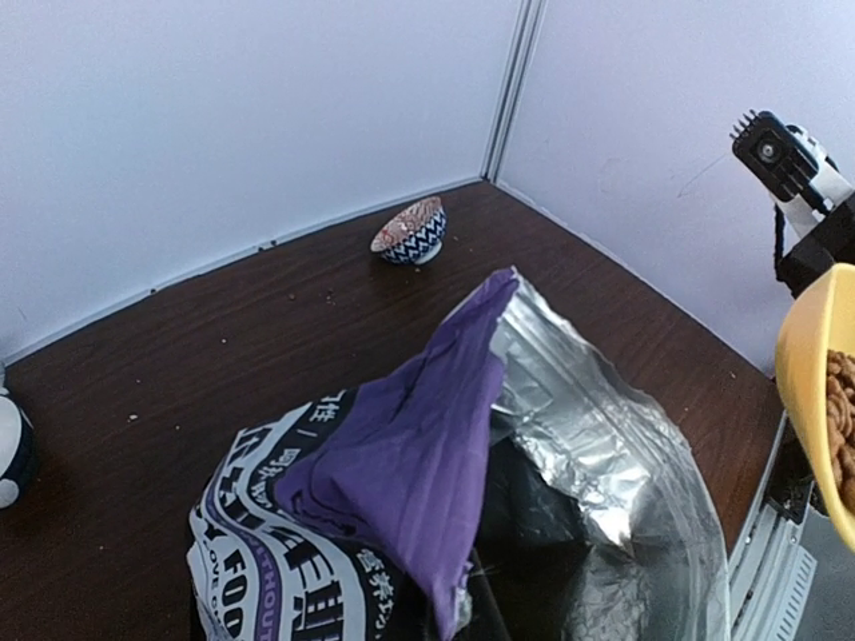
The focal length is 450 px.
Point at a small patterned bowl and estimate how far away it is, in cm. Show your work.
Position in the image: (408, 239)
Edges: (383, 257), (446, 215)
Size in the image = √((446 − 383)² + (257 − 215)²) = 76 px
Actual size ≈ 9.9 cm
Distance from the camera = focal length × actual size / size in the image = 450 × 9.9 / 76 = 58.6 cm
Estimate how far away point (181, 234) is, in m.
0.528
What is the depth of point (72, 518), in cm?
29.6
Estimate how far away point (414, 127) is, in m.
0.713
